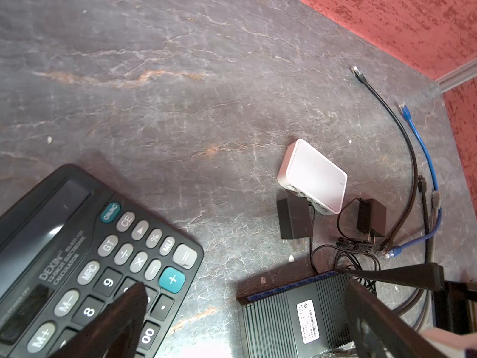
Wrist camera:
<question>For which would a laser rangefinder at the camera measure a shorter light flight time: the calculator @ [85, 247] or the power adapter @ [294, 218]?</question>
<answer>The calculator</answer>
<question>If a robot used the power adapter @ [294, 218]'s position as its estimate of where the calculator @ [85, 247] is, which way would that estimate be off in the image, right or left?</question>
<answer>Right</answer>
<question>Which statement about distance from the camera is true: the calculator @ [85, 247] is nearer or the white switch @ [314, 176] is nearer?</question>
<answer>The calculator is nearer</answer>
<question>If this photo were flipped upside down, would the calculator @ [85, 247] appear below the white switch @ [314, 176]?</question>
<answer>No</answer>
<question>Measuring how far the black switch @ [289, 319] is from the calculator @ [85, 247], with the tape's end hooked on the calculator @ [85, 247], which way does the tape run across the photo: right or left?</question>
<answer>Right</answer>
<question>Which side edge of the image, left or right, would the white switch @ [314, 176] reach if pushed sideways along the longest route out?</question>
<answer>Left</answer>
